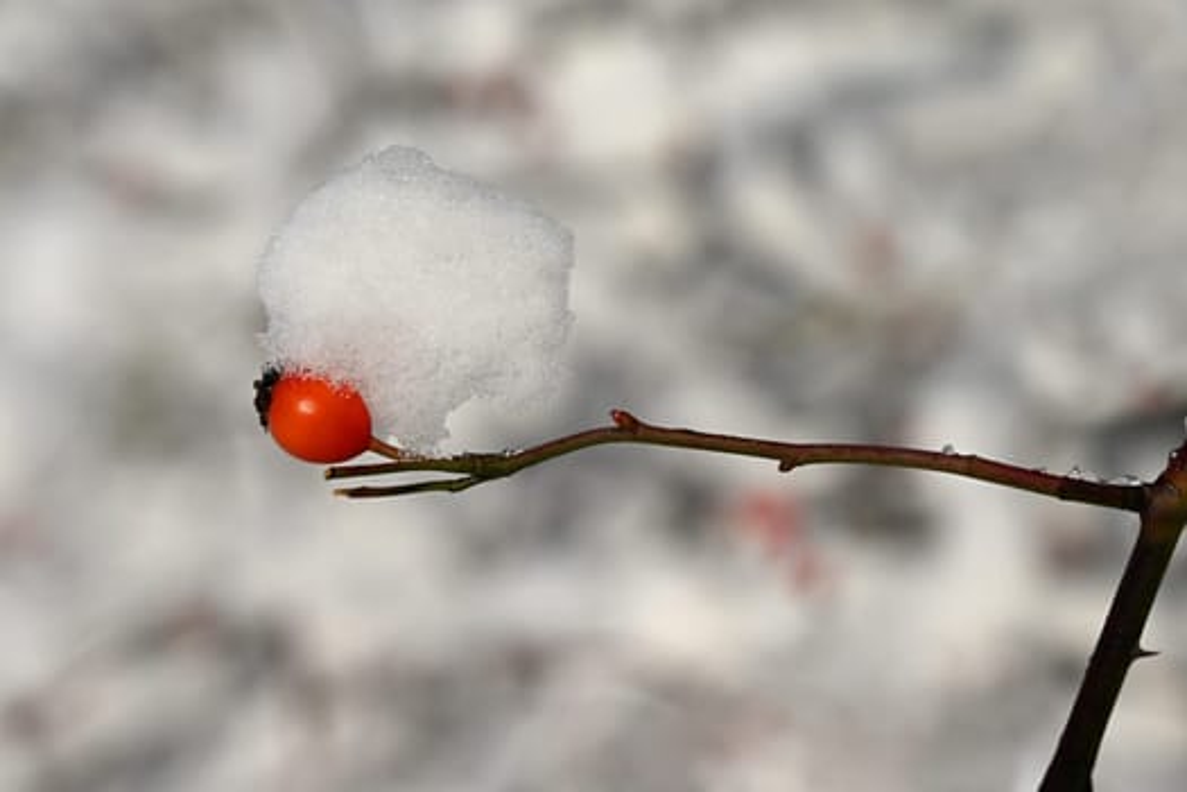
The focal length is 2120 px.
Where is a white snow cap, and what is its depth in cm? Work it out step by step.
Position in the image: (419, 293)
Opposite edges: (263, 259), (568, 326)
Size in pixels = √((568 − 263)² + (326 − 259)²) = 312 px
Physical size ≈ 3.2 cm
Depth = focal length × physical size ÷ size in pixels = 2120 × 3.2 ÷ 312 = 21.7 cm
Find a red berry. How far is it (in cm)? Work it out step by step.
Position in the image: (317, 419)
Opposite edges: (270, 397), (369, 442)
Size in pixels = √((369 − 270)² + (442 − 397)²) = 109 px
Physical size ≈ 1.1 cm
Depth = focal length × physical size ÷ size in pixels = 2120 × 1.1 ÷ 109 = 21.4 cm
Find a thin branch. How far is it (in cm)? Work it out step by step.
Position in the image: (733, 444)
Opposite edges: (326, 471), (1147, 485)
Size in pixels = √((1147 − 326)² + (485 − 471)²) = 821 px
Physical size ≈ 7.8 cm
Depth = focal length × physical size ÷ size in pixels = 2120 × 7.8 ÷ 821 = 20.1 cm
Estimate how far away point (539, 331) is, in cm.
21.7
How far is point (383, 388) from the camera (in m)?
0.215
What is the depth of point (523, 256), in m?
0.217
